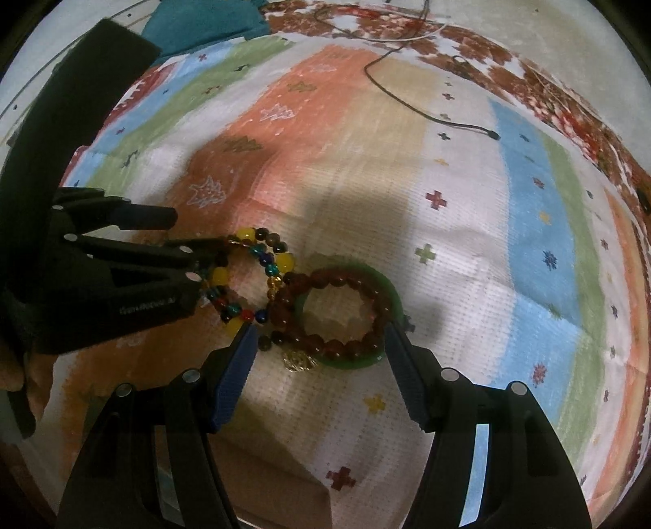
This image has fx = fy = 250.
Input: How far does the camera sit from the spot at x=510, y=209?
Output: 19.8 cm.
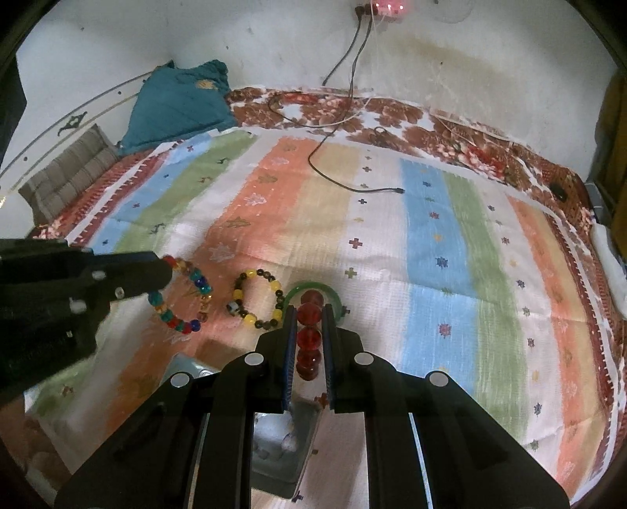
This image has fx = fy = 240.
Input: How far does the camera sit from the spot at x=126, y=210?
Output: 39.7 cm.
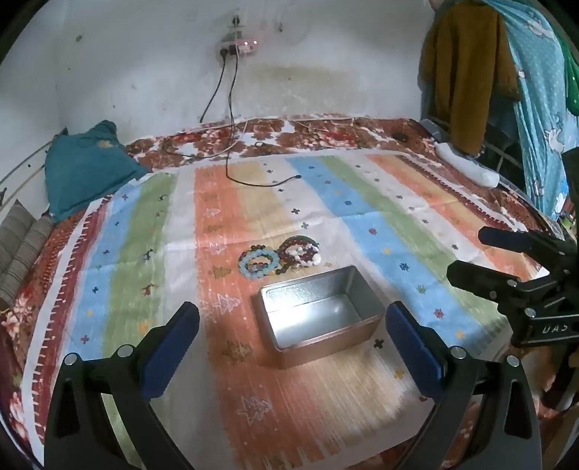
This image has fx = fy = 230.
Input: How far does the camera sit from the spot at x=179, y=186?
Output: 60.3 cm.
